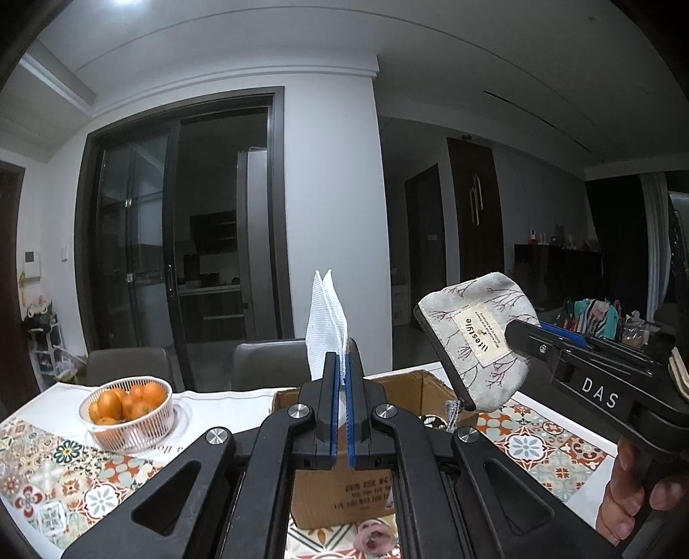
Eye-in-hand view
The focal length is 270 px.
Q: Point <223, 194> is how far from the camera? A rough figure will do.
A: 2.4 m.
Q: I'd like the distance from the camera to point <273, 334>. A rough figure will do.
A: 1.6 m.
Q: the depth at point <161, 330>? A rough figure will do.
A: 1.4 m.
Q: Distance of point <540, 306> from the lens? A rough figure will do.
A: 2.5 m.
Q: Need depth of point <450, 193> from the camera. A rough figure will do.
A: 2.5 m.
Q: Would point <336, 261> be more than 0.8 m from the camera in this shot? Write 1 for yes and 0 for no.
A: 1
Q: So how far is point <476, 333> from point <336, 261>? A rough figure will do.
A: 1.3 m.
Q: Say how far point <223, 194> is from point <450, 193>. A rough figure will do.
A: 2.4 m.
